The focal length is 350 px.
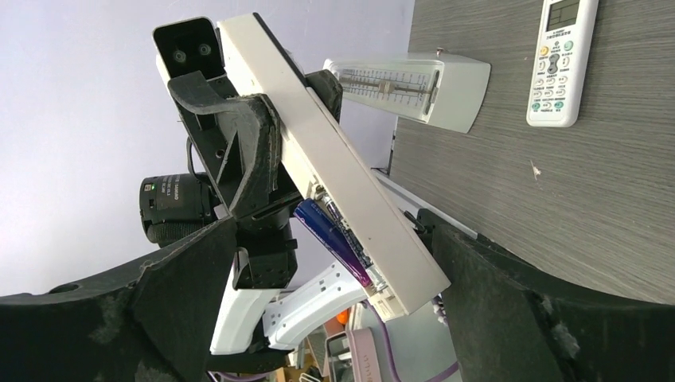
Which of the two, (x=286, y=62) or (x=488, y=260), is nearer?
(x=488, y=260)

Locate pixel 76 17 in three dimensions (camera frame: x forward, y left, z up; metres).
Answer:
(0.512, 0.396, 0.262)

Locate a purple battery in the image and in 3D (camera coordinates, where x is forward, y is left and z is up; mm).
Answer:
[331, 238], at (140, 3, -19)

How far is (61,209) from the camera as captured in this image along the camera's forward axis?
23.27 inches

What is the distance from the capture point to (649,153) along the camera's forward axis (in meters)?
0.272

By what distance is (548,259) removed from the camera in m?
0.357

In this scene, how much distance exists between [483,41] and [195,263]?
18.10 inches

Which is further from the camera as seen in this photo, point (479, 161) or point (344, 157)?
point (479, 161)

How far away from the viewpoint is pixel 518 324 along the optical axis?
0.259 ft

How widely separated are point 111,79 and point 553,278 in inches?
26.04

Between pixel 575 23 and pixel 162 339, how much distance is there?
389 millimetres

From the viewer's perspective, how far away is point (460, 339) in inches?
4.54

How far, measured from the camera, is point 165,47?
0.763 feet

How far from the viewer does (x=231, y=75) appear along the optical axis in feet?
0.571

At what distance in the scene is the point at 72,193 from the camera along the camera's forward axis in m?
0.588

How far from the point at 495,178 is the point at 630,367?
0.402 m

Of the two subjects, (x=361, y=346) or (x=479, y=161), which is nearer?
(x=479, y=161)

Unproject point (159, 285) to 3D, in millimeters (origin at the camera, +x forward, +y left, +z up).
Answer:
(88, 46, -24)
